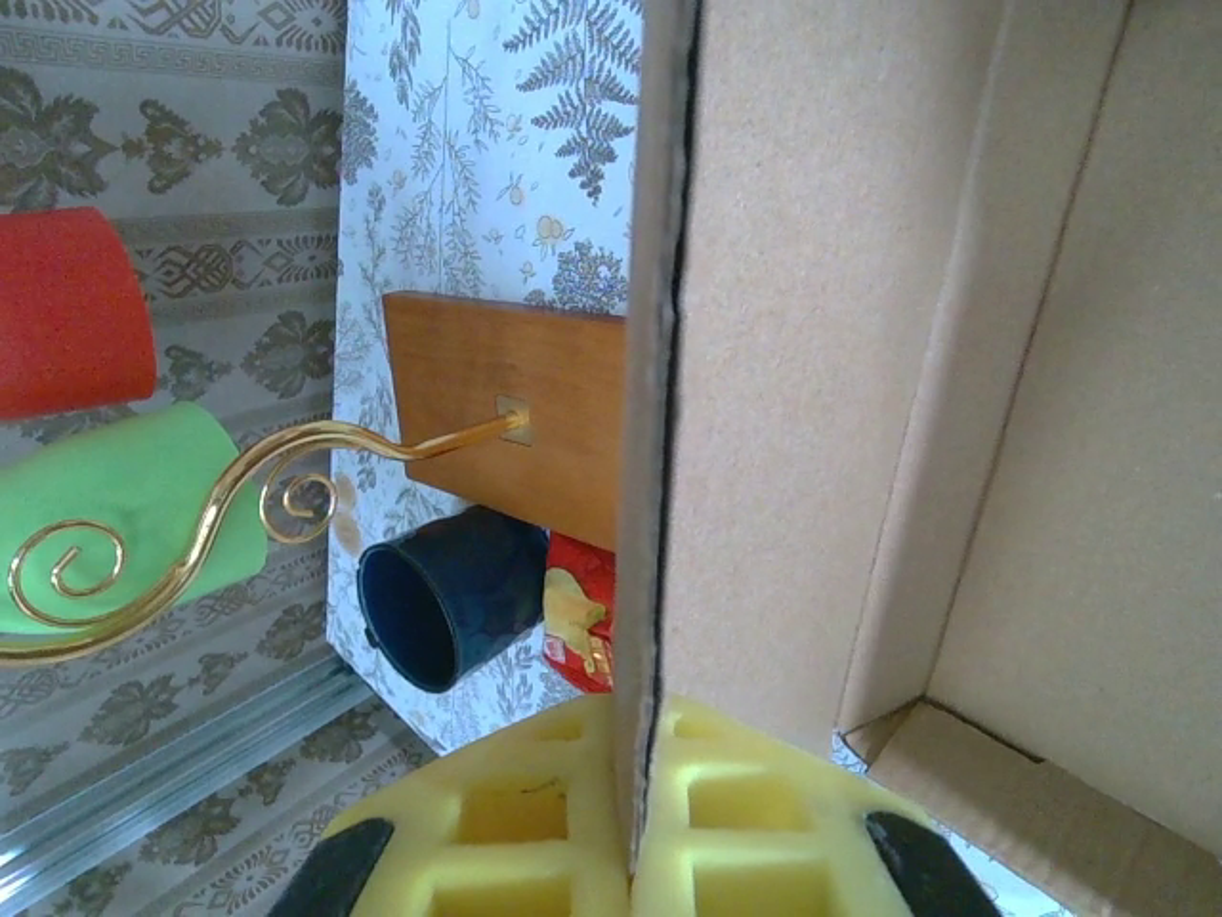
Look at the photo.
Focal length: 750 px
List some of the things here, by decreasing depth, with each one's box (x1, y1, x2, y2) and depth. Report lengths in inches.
- wooden stand with gold hook: [384, 292, 626, 550], 16.5 in
- red snack packet: [544, 533, 615, 693], 15.5 in
- dark blue mug: [357, 506, 548, 693], 14.9 in
- red cup: [0, 208, 157, 420], 11.3 in
- green cup: [0, 403, 267, 634], 11.2 in

